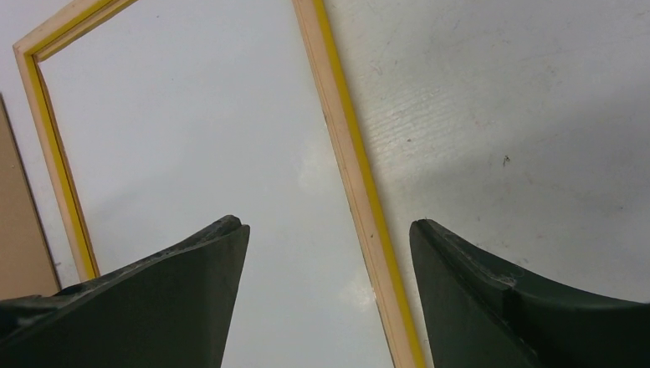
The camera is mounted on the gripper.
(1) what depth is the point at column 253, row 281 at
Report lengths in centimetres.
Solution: 32.1
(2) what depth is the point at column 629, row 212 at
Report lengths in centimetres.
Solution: 20.5
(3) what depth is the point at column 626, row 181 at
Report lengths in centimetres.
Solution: 20.4
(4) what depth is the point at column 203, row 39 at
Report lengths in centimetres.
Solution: 30.9
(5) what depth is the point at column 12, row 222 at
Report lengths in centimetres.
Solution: 45.8
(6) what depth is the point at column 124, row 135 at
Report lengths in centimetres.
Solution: 36.2
